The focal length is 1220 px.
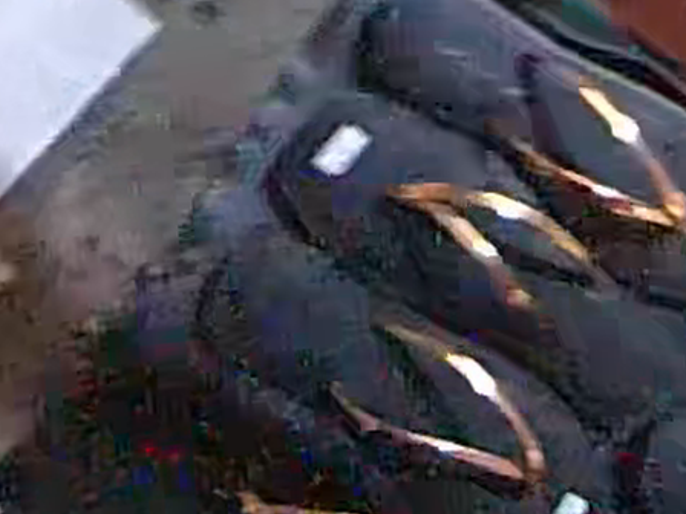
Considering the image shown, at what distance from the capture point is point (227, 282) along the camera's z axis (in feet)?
2.076

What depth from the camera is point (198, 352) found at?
2.071 feet

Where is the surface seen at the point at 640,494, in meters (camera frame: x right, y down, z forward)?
(0.159, 0.126, 0.658)

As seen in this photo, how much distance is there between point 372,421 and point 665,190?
19.0cm

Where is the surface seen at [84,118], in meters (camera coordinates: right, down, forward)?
(-0.129, -0.069, 0.606)

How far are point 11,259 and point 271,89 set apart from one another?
0.512ft

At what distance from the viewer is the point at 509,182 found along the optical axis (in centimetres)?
62.9

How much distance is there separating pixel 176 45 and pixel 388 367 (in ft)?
0.652

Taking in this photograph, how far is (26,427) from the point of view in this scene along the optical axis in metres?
0.620

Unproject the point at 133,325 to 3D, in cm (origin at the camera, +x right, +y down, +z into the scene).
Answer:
(-10.6, 3.4, 62.6)

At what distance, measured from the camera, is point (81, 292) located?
62.0cm

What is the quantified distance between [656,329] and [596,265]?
50 millimetres

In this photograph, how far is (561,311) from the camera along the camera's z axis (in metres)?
0.638

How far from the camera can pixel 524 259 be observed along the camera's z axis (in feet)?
2.077

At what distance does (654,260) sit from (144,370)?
0.273 metres

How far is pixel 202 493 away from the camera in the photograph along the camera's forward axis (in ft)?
2.064

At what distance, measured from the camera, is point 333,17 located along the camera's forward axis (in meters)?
0.617

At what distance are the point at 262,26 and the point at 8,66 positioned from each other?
0.418 feet
